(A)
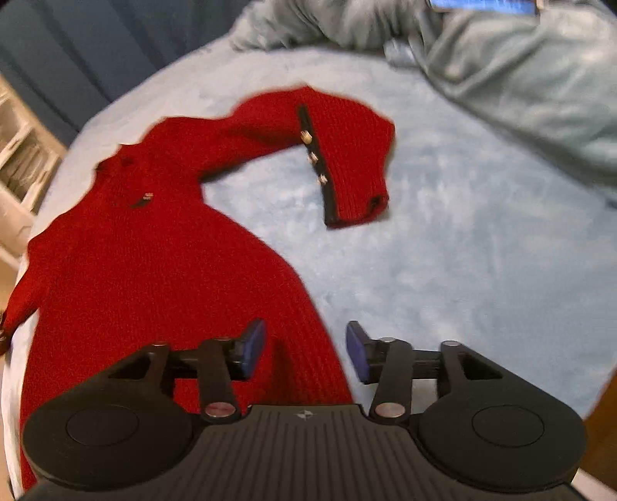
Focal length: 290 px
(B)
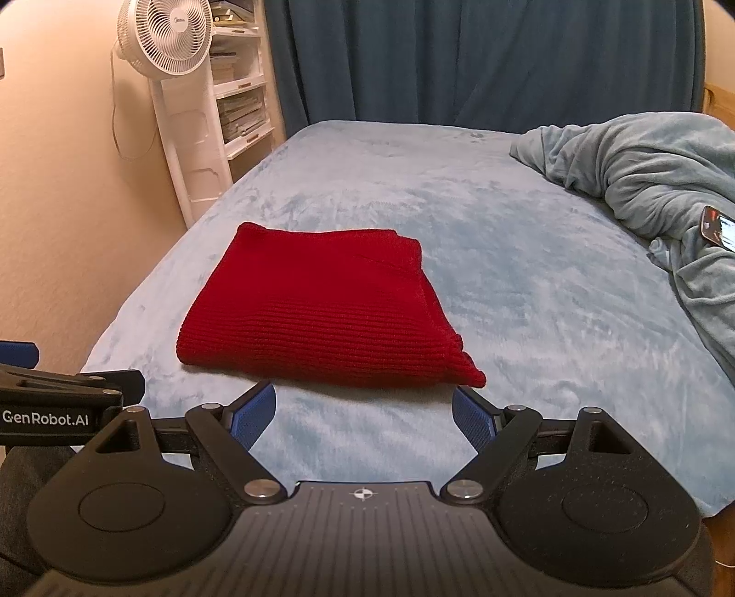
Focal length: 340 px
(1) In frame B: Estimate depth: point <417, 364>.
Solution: 32.2cm
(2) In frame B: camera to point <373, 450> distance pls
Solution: 31.4cm
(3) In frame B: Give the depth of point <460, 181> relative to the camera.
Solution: 82.1cm
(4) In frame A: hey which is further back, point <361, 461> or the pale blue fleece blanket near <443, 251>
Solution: the pale blue fleece blanket near <443, 251>
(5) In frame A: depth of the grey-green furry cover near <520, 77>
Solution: 20.0cm
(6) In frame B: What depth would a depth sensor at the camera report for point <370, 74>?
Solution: 119.4cm
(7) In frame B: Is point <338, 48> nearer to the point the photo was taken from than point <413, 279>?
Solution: no
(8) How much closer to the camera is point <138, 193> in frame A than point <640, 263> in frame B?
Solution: 15.1cm
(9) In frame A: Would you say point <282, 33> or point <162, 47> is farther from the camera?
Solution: point <162, 47>
